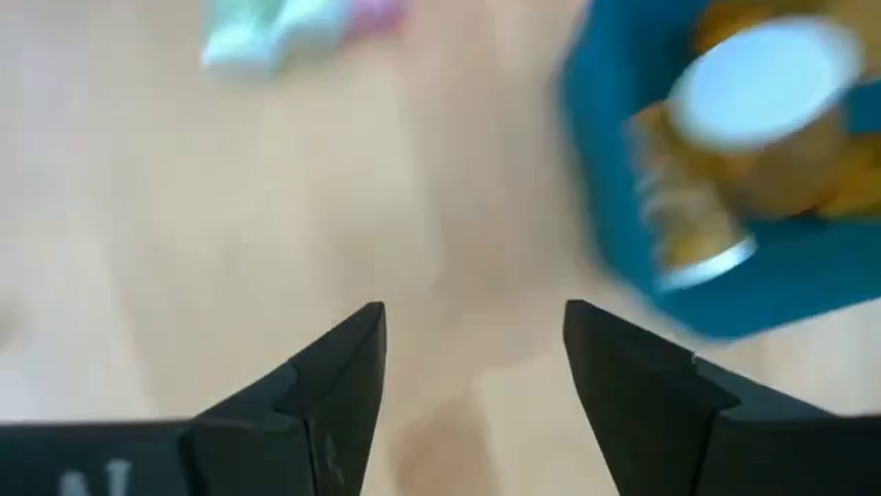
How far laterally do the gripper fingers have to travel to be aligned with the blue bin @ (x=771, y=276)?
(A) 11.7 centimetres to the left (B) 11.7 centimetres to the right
B
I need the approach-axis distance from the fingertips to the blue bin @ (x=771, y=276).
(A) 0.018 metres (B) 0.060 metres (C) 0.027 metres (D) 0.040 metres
B
